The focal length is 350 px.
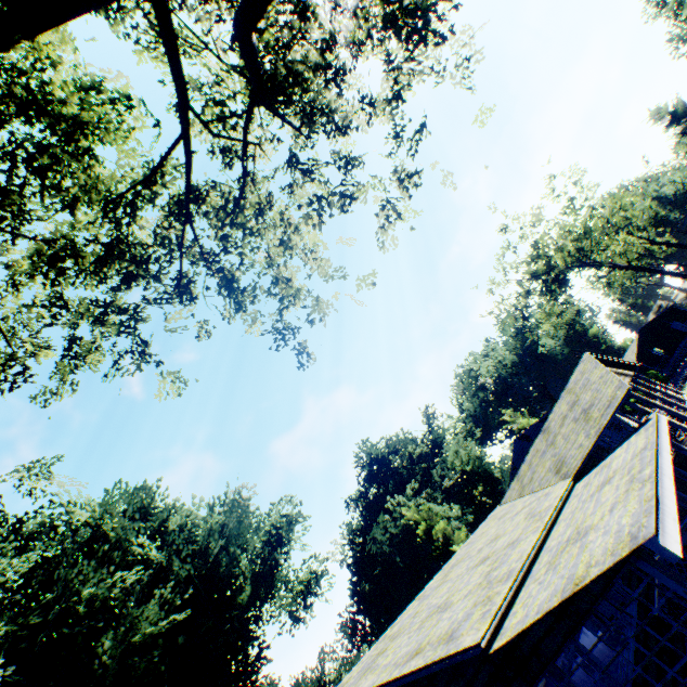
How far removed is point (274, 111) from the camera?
1027 centimetres

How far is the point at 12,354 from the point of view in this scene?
10756 mm

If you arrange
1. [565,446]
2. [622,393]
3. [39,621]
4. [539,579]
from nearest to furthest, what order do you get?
[539,579] < [622,393] < [565,446] < [39,621]

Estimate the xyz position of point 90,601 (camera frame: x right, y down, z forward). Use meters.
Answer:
(-17.73, 18.11, 24.18)

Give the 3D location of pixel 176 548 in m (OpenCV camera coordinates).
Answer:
(-14.88, 18.25, 30.71)

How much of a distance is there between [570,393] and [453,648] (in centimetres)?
1477

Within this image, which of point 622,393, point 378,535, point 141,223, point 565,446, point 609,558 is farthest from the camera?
point 378,535

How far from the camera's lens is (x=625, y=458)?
33.8 feet

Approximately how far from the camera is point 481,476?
48780mm

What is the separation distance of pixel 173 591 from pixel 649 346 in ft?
253

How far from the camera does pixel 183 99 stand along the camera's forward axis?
5.30 metres

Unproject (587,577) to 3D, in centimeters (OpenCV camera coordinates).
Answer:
(404, 386, 573)

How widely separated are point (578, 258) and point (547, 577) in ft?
124

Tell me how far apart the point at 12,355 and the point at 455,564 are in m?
18.2

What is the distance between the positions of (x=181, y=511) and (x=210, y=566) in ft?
18.9

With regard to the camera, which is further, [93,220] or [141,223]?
[141,223]

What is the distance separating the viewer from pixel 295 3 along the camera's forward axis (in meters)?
6.08

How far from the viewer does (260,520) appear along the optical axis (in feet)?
122

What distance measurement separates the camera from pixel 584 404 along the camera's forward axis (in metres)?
15.8

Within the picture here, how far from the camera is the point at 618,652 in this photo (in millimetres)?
5825

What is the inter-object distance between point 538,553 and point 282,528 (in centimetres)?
3075

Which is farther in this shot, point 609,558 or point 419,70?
point 419,70

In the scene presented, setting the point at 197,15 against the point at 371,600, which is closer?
the point at 197,15
